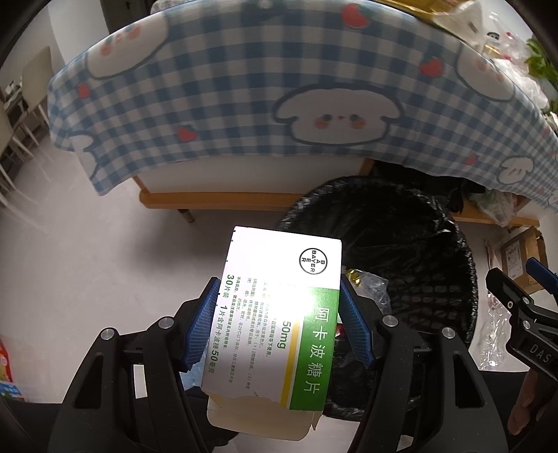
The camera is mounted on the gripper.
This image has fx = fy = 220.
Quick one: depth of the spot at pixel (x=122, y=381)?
4.4 centimeters.
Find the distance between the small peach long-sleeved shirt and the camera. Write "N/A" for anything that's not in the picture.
N/A
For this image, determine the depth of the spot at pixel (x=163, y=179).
32.4 centimeters.
